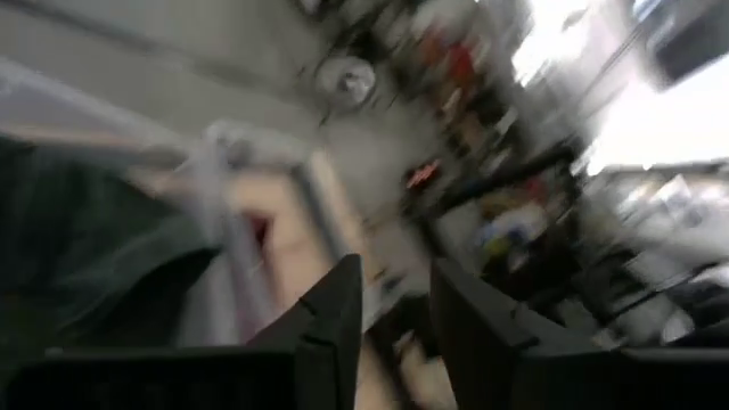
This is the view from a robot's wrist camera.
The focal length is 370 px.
- I'd like the distance from the camera to the point at (82, 128). Report lengths in meters. Reply in plain English.
- Its depth is about 0.302 m.
- Is the point at (650, 363) or is the point at (66, 292) the farther one from the camera? Reply in plain English.
- The point at (66, 292) is deeper.
- camera-to-point at (698, 122) minus camera-to-point at (508, 371)? Report lengths in meters. Reply in plain English.
- 2.935 m.
- Identify whichever of the point at (164, 216) and the point at (97, 317) lies farther from the camera. Reply in plain English.
- The more distant is the point at (164, 216).
- need distance the point at (66, 292) to the point at (97, 317)
Report lengths in meters. Reply in plain English.
- Roughly 0.030 m.
